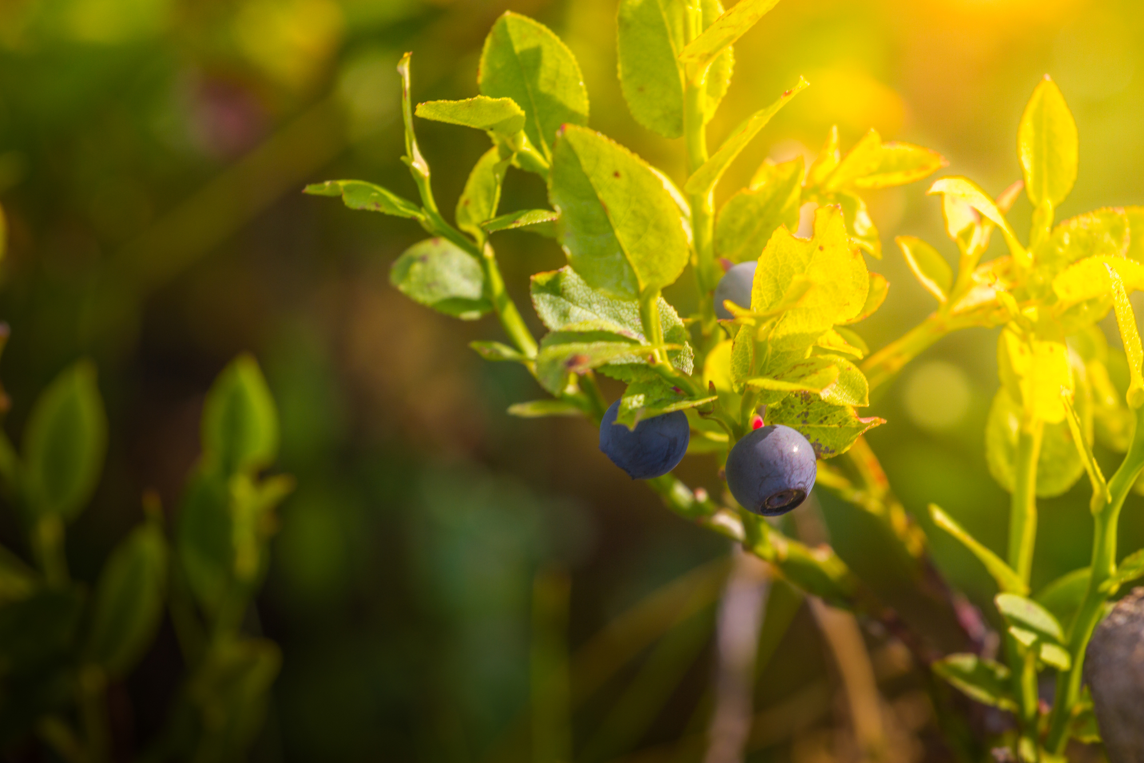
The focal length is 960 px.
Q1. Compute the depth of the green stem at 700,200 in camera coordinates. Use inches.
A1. 3.4 in

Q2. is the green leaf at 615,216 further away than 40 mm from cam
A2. yep

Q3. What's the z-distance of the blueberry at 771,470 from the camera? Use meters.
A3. 0.075 m

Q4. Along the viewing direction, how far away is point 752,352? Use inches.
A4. 3.0 in

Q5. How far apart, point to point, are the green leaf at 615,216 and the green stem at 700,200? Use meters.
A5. 0.014 m

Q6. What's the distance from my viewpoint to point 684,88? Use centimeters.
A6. 8.5 cm

